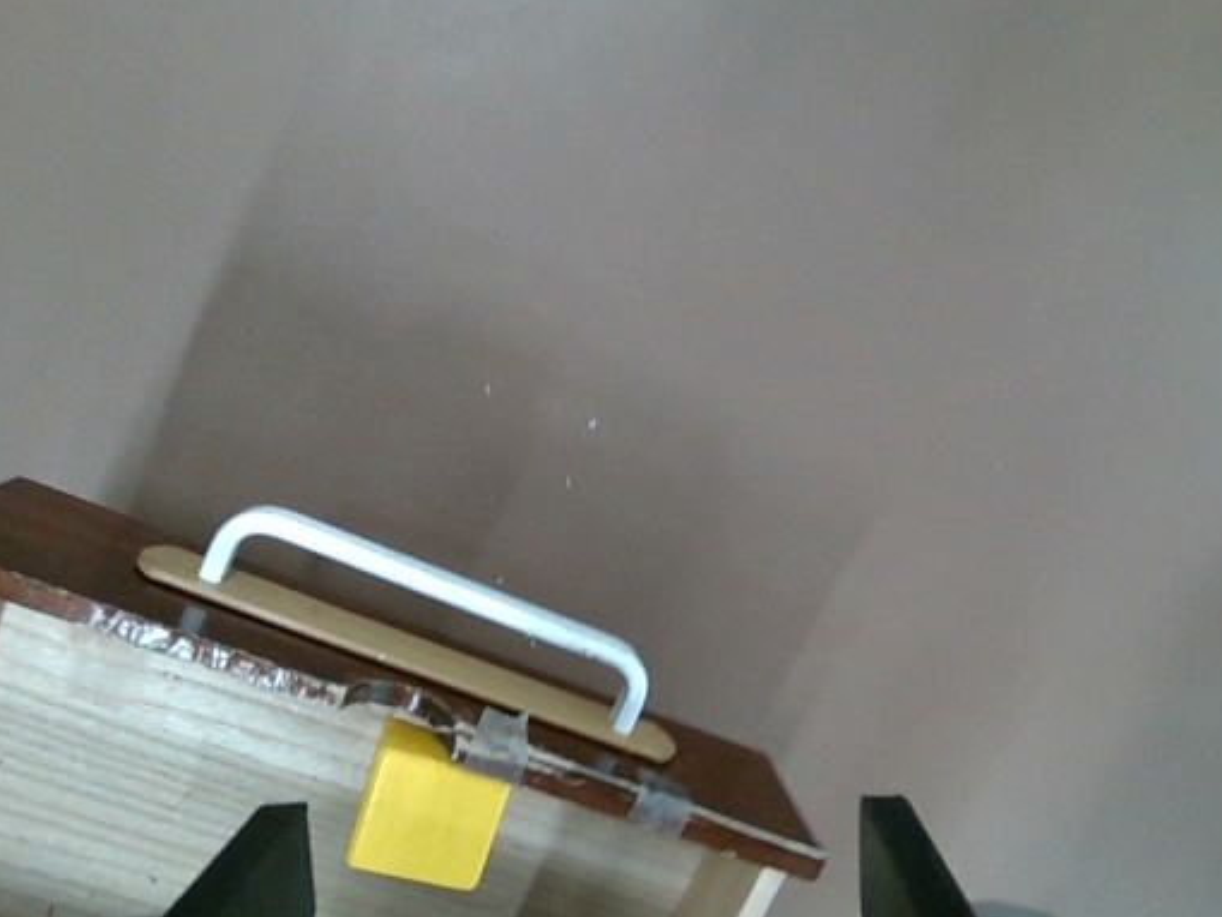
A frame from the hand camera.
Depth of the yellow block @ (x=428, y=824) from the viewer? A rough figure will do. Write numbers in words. thirteen inches
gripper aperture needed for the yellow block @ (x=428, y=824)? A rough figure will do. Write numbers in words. two inches
